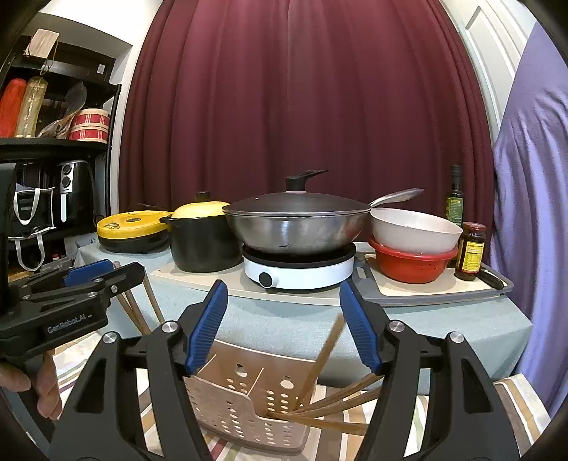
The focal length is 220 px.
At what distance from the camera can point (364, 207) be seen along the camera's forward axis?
40.4 cm

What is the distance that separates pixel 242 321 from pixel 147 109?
1.144 meters

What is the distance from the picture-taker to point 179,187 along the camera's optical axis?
3.038ft

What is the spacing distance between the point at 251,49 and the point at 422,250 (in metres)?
1.016

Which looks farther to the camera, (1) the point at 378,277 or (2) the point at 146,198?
(2) the point at 146,198

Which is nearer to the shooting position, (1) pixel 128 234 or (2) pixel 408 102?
(1) pixel 128 234

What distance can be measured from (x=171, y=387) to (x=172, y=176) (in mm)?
1070

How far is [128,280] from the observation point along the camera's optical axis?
0.447 ft

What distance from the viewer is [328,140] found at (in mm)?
747

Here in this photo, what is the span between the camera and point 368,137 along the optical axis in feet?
2.336

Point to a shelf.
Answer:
(53, 149)

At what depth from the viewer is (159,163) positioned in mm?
935

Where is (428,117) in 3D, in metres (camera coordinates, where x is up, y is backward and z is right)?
(0.432, -0.631, 0.558)

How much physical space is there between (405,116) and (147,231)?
3.238 feet

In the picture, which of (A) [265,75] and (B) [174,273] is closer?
(B) [174,273]

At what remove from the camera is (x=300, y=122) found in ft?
2.454

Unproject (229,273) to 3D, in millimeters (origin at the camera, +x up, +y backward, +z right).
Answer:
(-110, -521, -137)

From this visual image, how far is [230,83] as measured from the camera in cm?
78.8
